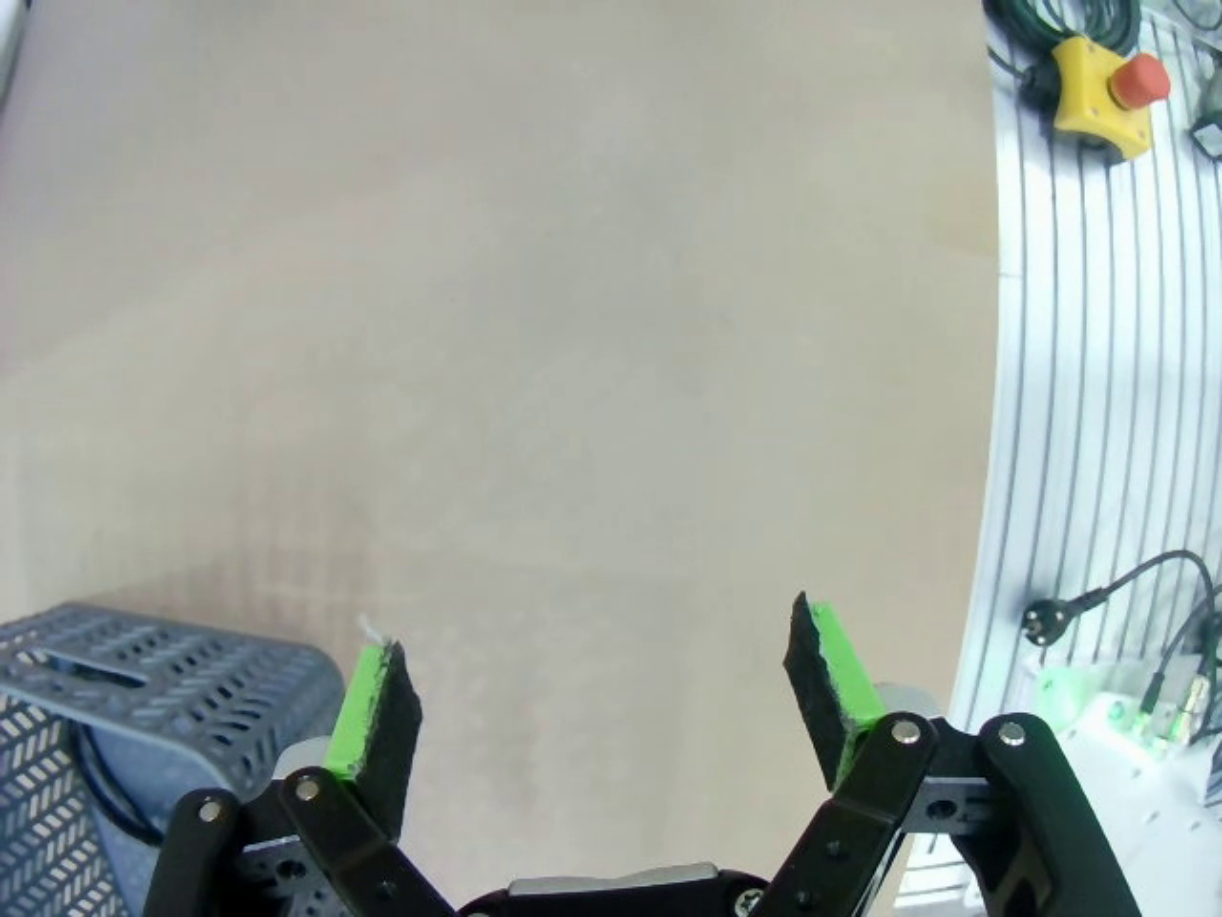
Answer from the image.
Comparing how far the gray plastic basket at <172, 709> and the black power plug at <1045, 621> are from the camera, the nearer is the gray plastic basket.
